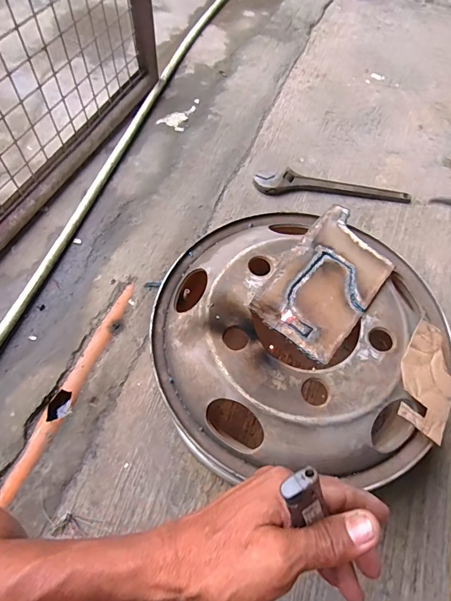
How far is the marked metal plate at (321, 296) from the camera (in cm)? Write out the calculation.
Opposite edges: (348, 211), (256, 333)
Real size parallel to the image plane ≈ 22.2 cm
Size in pixels = √((348 - 256)² + (333 - 211)²) = 153 px
Focal length ≈ 370 px
Distance from the camera = focal length · real size / size in pixels = 370 · 22.2 / 153 = 53.7 cm
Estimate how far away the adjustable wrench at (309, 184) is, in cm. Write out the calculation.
Opposite edges: (253, 184), (408, 193)
Real size parallel to the image plane ≈ 38.2 cm
Size in pixels = √((408 - 253)² + (193 - 184)²) = 155 px
Distance from the camera = focal length · real size / size in pixels = 370 · 38.2 / 155 = 91.2 cm
